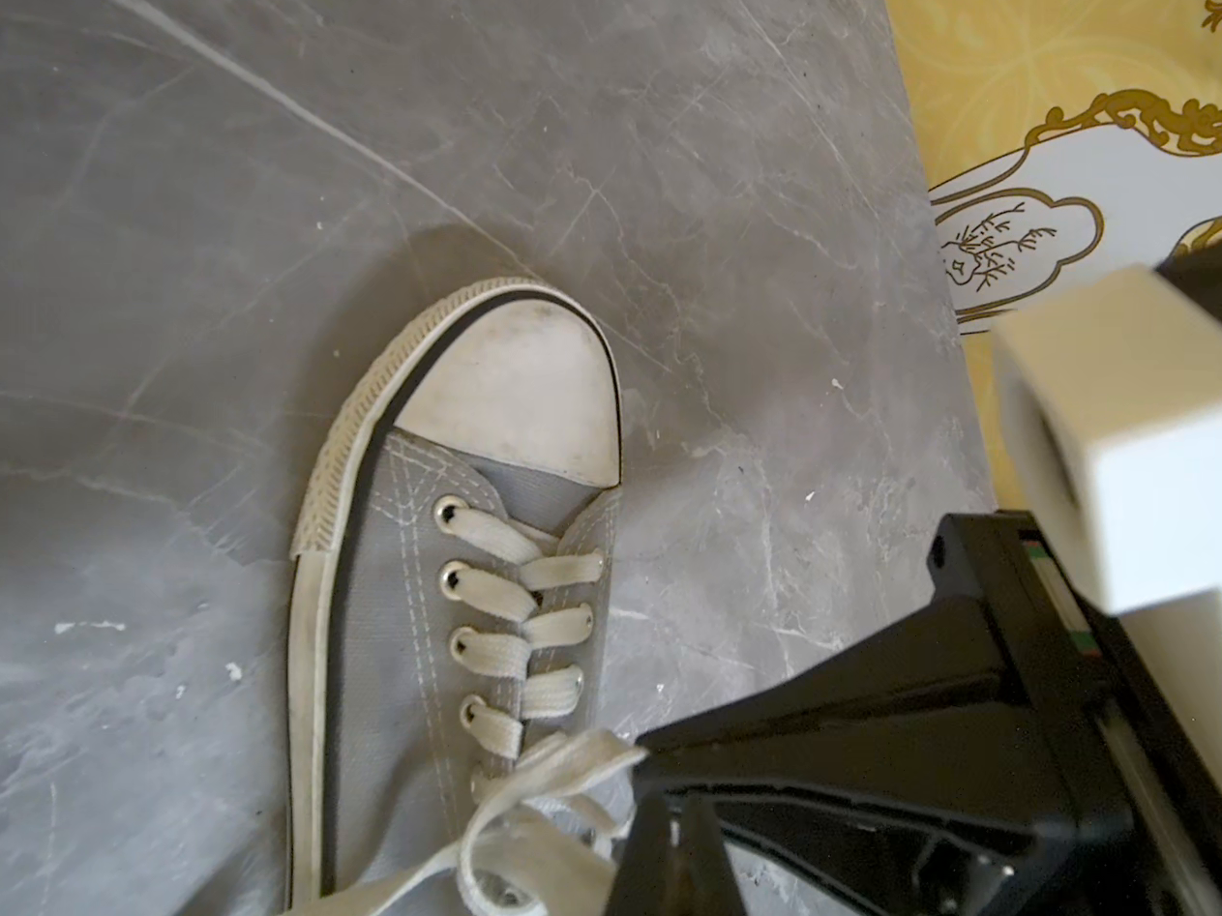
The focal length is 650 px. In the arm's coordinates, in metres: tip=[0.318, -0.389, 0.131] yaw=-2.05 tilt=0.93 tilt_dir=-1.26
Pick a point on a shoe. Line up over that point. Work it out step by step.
Shoe: pixel (461, 502)
Spot straight below the gripper: (402, 717)
Error right in the picture ≈ 0.006 m
Error up in the picture ≈ 0.051 m
Picture right, in the arm's axes = (cos(yaw), sin(yaw)) = (cos(-2.05), sin(-2.05)) = (-0.461, -0.887)
Picture up, in the arm's axes = (-sin(yaw), cos(yaw)) = (0.887, -0.461)
Move = error right * picture right + error up * picture up = 0.006 * (-0.461, -0.887) + 0.051 * (0.887, -0.461) = (0.042, -0.029) m
Target = tip + move = (0.318, -0.389) + (0.042, -0.029) = (0.360, -0.418) m
Length of the move = sqrt(0.042^2 + (-0.029)^2) = 0.051 m
Lined up already (within 0.02 m)? 0.051 >= 0.02, so no
